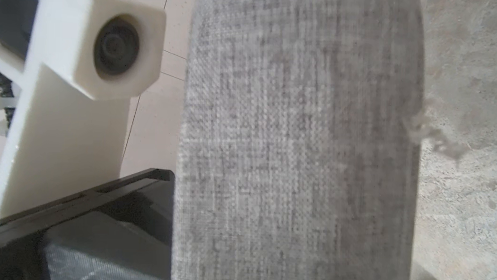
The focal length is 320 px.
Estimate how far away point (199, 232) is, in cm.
7.2
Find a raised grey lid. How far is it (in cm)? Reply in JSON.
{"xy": [296, 152], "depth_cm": 6.5}
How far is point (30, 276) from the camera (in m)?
0.102
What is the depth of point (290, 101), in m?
0.063
